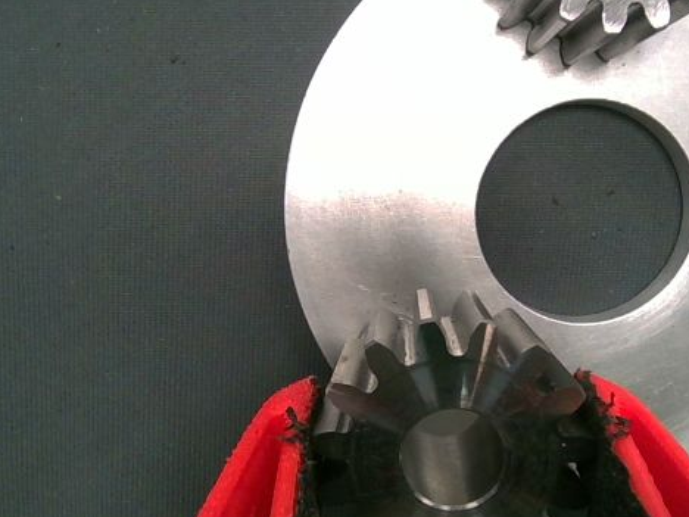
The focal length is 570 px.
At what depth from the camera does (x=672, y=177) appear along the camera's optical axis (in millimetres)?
127

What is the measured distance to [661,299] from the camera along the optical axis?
12.5cm

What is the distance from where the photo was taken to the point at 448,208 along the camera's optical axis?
0.129 metres

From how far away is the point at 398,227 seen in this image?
13.0cm

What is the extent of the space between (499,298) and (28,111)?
4.71 inches

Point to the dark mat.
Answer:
(99, 195)

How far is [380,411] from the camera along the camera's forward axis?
81mm

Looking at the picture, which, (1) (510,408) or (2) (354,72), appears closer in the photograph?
(1) (510,408)

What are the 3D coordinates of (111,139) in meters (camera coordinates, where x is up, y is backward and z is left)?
(0.028, -0.139, 0.055)

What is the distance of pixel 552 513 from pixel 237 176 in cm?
11.3

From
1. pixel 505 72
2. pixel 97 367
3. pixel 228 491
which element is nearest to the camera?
pixel 228 491

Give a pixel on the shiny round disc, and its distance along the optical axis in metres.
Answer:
(392, 165), 0.128 metres

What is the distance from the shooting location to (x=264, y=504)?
0.077 m

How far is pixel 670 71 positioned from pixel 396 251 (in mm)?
72

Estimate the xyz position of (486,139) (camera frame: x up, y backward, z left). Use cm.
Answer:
(2.7, -12.5, -3.2)

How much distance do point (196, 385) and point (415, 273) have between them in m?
0.061

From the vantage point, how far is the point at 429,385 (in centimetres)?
7.9

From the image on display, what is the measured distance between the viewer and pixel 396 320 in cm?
9.7

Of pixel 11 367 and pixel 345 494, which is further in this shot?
pixel 11 367
